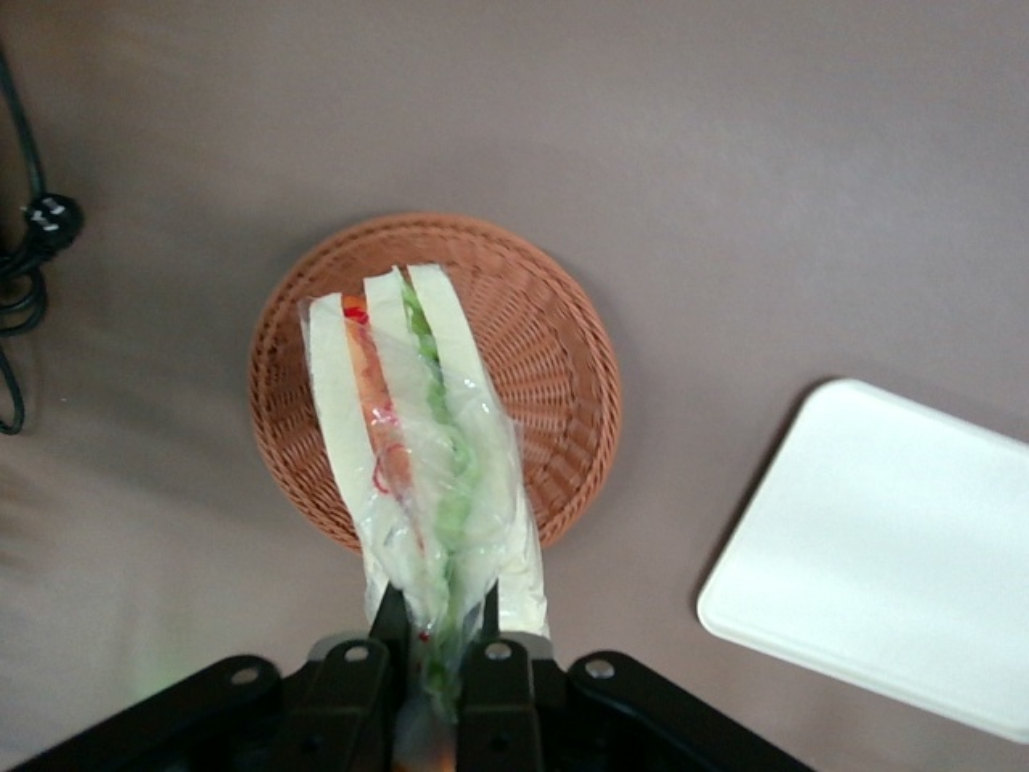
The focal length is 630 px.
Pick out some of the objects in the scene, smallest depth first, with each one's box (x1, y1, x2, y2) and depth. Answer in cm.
1. black cable: [0, 47, 82, 434], 49.4 cm
2. brown wicker basket: [249, 212, 621, 550], 51.0 cm
3. white tray: [698, 381, 1029, 743], 55.1 cm

